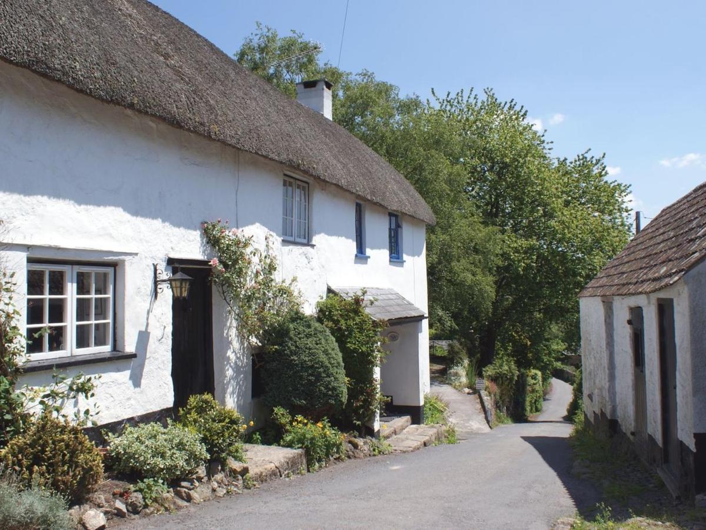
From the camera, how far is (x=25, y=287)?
243 inches

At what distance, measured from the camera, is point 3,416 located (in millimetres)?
5750

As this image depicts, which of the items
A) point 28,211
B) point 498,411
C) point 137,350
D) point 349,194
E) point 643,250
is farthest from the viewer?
point 498,411

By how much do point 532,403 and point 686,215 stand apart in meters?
25.7

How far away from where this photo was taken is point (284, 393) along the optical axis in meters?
9.73

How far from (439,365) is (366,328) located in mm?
18890

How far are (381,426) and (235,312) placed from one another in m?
5.39

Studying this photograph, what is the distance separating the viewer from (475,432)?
18156 mm

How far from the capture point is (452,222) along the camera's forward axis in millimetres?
22531

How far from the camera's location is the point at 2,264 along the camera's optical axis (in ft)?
19.5

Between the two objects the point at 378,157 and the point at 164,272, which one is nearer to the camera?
the point at 164,272

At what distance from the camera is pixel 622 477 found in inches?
349

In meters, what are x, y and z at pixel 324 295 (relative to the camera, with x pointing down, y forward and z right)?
(0.60, 12.30, -0.56)

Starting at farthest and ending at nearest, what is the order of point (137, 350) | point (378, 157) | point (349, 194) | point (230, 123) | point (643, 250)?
point (378, 157), point (349, 194), point (643, 250), point (230, 123), point (137, 350)

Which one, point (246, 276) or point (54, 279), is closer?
point (54, 279)

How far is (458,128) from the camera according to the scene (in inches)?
1042

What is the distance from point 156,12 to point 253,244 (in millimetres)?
4334

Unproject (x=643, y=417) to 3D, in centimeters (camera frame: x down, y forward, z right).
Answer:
(236, 966, 452)

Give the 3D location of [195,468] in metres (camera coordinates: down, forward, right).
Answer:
(2.35, 7.21, -1.83)

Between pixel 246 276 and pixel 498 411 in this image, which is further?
pixel 498 411

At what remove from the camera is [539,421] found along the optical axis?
26.9 m

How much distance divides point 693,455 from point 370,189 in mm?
9052

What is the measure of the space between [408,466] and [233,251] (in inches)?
177
